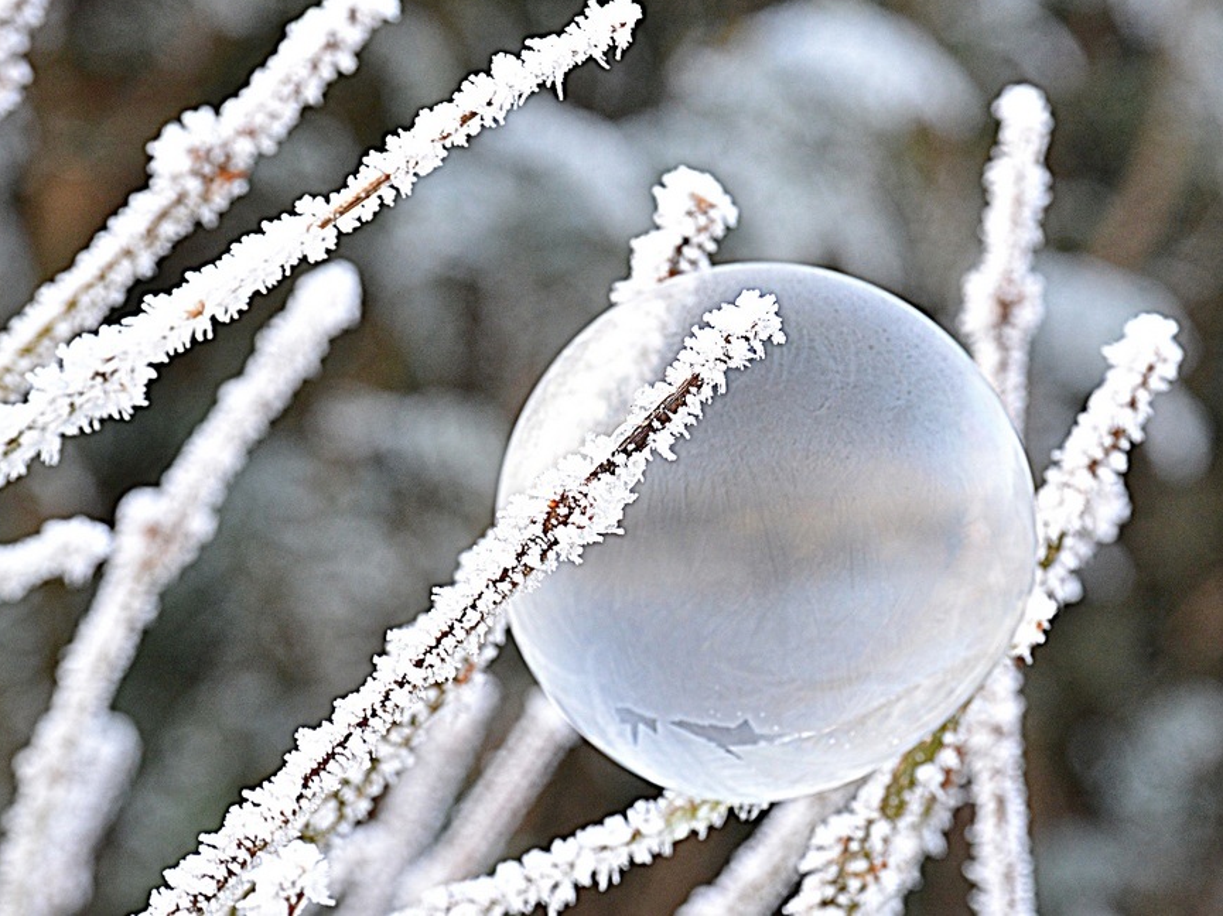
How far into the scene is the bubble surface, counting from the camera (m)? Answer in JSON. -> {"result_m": 0.218}
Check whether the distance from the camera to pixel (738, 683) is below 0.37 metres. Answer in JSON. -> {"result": true}
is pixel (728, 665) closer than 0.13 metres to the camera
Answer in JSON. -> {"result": false}
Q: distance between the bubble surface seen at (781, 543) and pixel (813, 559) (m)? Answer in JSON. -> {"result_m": 0.003}
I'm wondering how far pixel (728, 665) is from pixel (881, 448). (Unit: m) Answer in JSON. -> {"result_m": 0.025}
